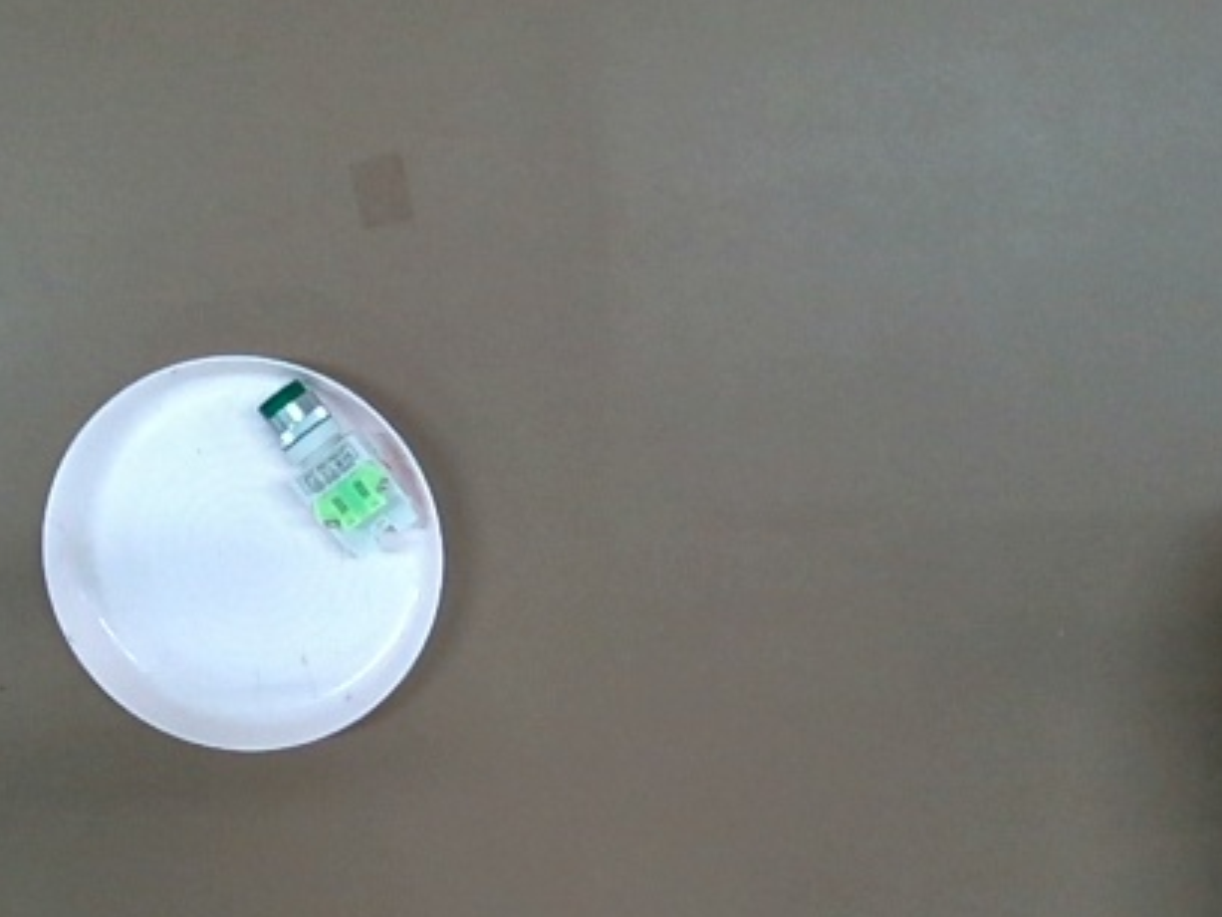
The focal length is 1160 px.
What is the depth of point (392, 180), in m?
0.52
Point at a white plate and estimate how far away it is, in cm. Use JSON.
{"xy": [210, 601], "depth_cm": 55.6}
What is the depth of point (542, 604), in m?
0.56
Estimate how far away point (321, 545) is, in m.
0.55
